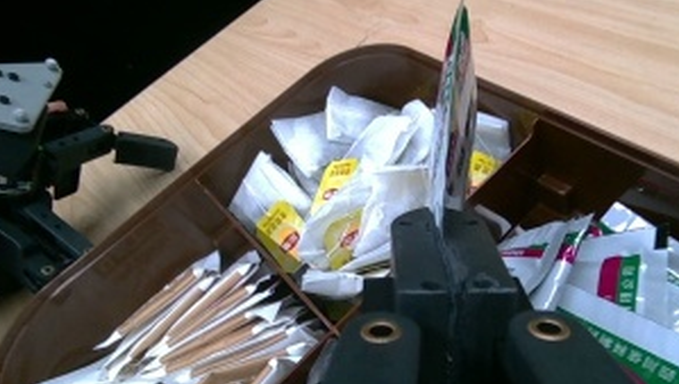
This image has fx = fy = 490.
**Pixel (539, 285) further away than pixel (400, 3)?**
No.

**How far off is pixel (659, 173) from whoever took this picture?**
Roughly 17.0 cm.

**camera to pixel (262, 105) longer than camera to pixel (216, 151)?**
Yes.

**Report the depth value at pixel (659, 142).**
About 24.2 cm.

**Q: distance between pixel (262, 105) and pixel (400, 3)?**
Close to 14.2 cm.

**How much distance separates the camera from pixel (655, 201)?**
About 17.9 cm.

